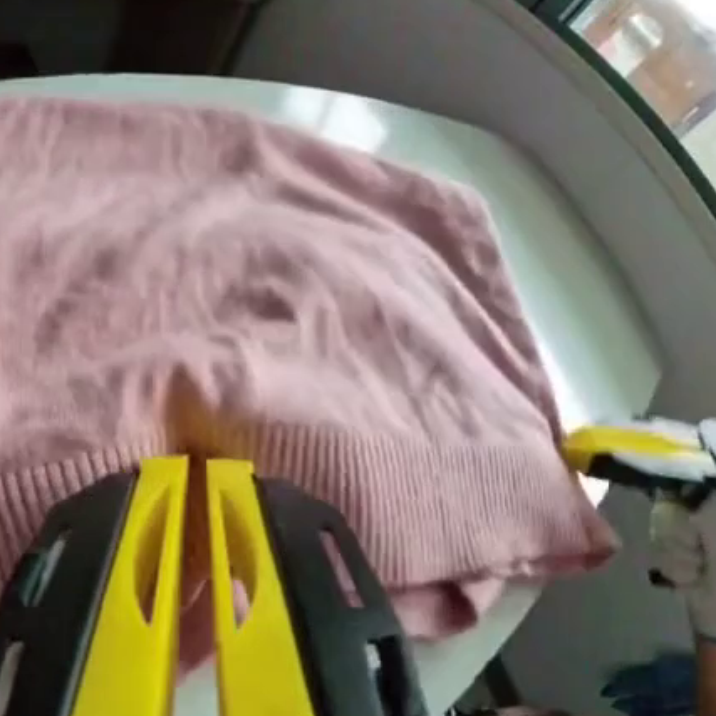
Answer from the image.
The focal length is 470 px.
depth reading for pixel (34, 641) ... 2.1 in
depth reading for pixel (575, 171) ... 28.2 in
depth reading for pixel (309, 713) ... 2.2 in
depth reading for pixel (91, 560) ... 2.8 in
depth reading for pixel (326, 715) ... 2.2 in
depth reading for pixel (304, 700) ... 2.3 in
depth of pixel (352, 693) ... 2.4 in
